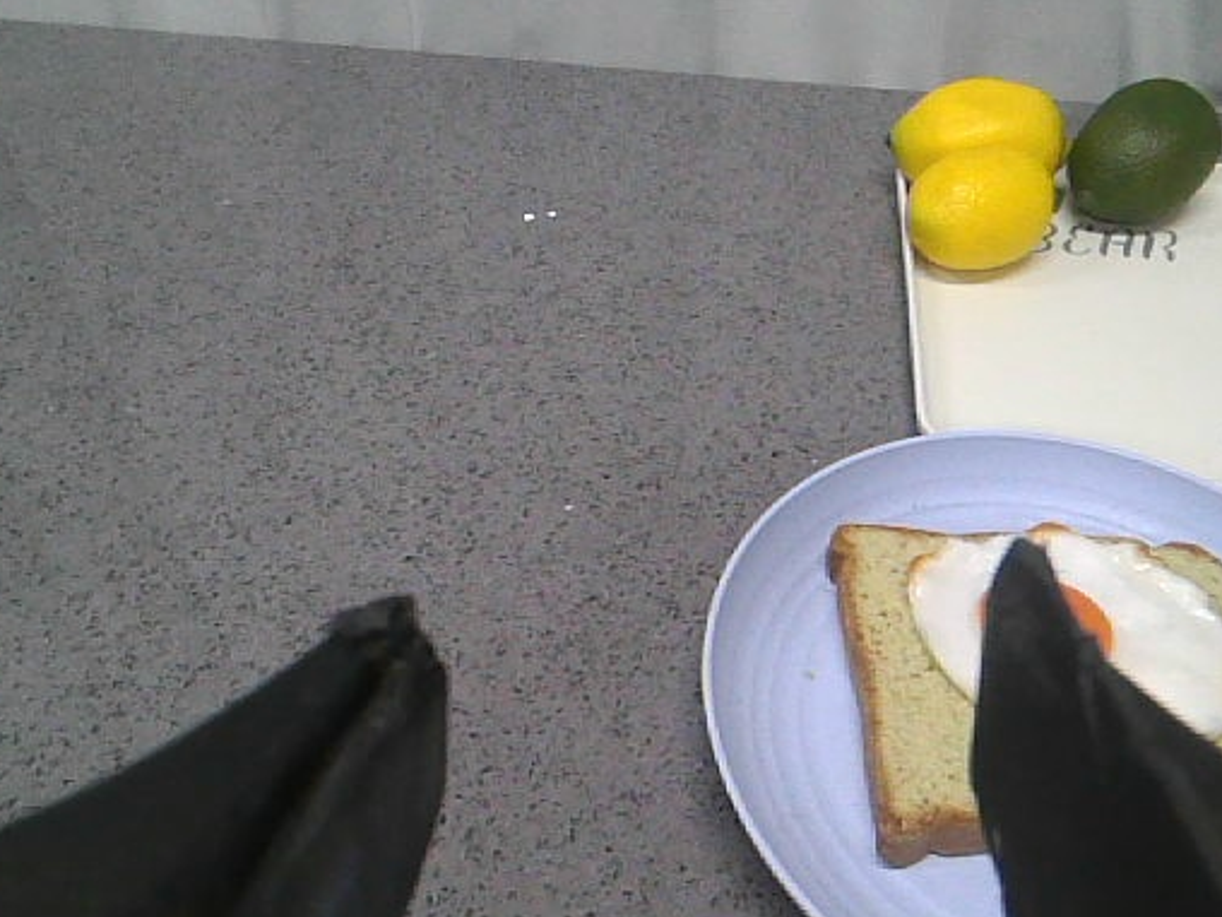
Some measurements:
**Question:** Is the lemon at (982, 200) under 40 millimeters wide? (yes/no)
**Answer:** No

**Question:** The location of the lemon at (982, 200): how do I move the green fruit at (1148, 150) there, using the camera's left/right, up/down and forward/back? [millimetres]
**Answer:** 87 left, 30 down, 34 back

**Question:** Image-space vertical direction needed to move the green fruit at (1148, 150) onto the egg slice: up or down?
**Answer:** down

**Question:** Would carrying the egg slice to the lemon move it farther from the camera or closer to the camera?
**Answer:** farther

